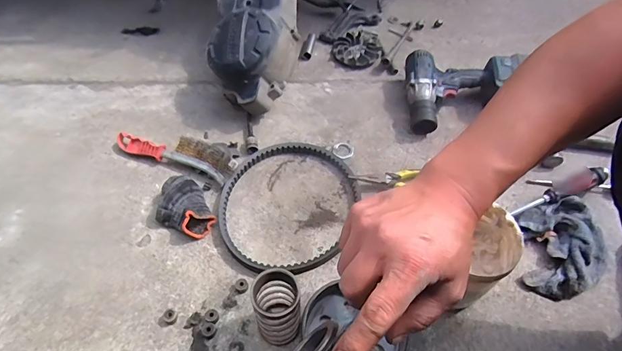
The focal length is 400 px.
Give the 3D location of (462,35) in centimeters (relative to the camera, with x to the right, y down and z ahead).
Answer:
(35.5, -32.7, 92.9)

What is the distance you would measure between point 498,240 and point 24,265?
2.223 ft

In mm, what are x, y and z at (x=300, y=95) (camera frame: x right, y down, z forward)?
(-22, -163, 810)

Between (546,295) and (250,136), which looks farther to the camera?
(250,136)

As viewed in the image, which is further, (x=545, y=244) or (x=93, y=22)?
(x=93, y=22)

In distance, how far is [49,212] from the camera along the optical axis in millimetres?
640

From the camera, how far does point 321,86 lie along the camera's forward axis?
827 millimetres

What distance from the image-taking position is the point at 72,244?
1.992ft

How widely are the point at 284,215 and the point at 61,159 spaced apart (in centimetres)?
41.0

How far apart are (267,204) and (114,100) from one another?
0.397 m

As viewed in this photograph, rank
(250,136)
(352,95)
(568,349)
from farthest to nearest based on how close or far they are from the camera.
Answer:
(352,95) > (250,136) > (568,349)

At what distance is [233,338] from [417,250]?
13.90 inches

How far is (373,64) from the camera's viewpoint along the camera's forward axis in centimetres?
84.5

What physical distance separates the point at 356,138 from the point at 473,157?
17.42 inches

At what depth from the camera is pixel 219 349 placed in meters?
0.521

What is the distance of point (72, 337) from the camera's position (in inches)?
20.74

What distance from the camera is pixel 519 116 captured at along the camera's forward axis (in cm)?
30.3

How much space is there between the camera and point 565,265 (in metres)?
0.578

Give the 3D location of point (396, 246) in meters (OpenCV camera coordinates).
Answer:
(0.059, 0.050, 0.277)

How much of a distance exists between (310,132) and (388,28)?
0.380 meters

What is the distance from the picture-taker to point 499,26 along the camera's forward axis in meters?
0.937

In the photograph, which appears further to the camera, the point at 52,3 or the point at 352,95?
the point at 52,3

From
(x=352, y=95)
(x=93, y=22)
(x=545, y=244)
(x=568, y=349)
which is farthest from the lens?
(x=93, y=22)
